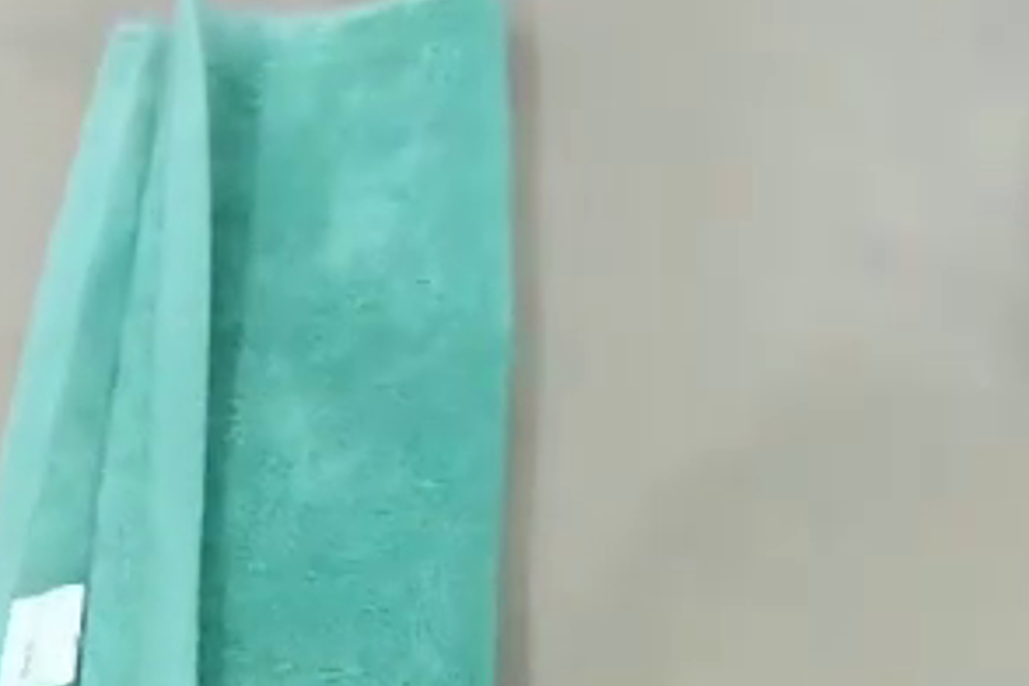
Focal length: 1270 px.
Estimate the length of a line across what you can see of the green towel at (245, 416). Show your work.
True size ≈ 17.1 cm
Edge pixels: (15, 401), (504, 434)
Apparent size = √((504 − 15)² + (434 − 401)²) = 490 px
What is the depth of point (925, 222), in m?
0.45
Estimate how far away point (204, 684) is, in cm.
37.8
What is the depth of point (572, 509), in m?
0.40
